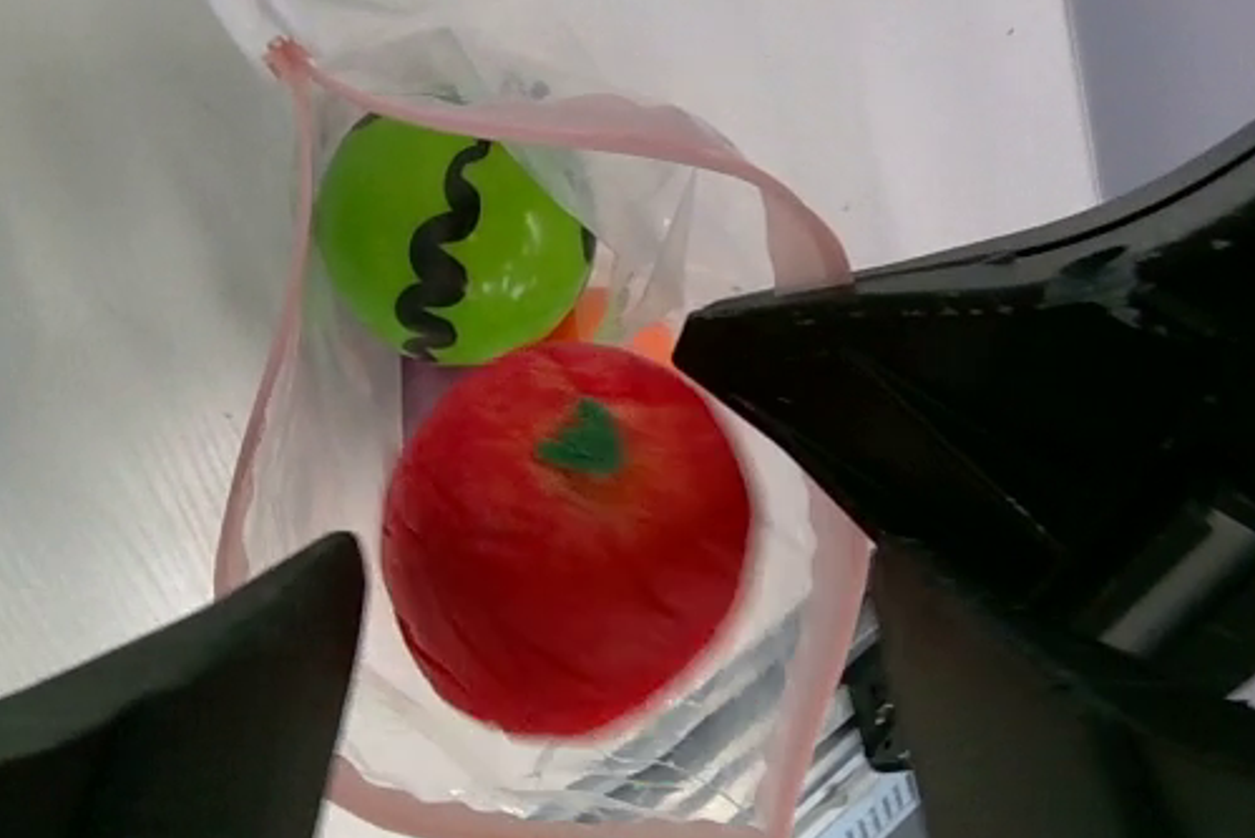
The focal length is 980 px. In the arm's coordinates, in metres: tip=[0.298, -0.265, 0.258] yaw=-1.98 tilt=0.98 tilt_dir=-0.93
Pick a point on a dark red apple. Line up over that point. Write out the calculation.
Dark red apple: at (569, 499)
Where the gripper would land: (607, 548)
Error right in the picture ≈ -0.002 m
Error up in the picture ≈ 0.008 m
Picture right, in the arm's axes = (cos(yaw), sin(yaw)) = (cos(-1.98), sin(-1.98)) = (-0.398, -0.917)
Picture up, in the arm's axes = (-sin(yaw), cos(yaw)) = (0.917, -0.398)
Move = error right · picture right + error up · picture up = -0.002 · (-0.398, -0.917) + 0.008 · (0.917, -0.398) = (0.008, -0.001) m
Target = tip + move = (0.298, -0.265) + (0.008, -0.001) = (0.306, -0.266) m
Distance to move = √(0.008² + (-0.001)²) = 0.008 m
Lined up before moving (within 0.02 m)? 0.008 < 0.02, so yes
